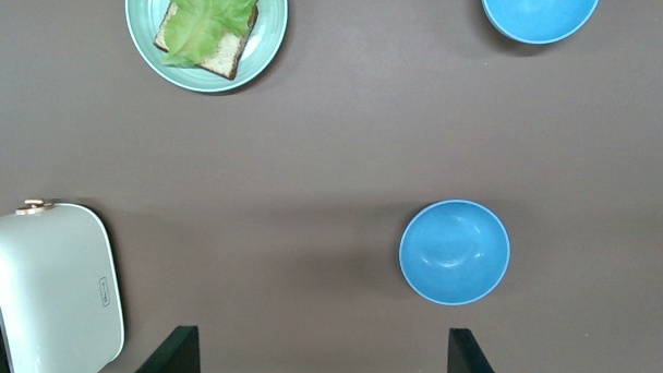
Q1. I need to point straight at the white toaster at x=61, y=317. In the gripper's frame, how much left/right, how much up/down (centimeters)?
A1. Shift 31.5 centimeters left and 12.0 centimeters down.

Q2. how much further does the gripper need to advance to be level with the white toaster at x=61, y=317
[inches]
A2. Approximately 11.6 inches.

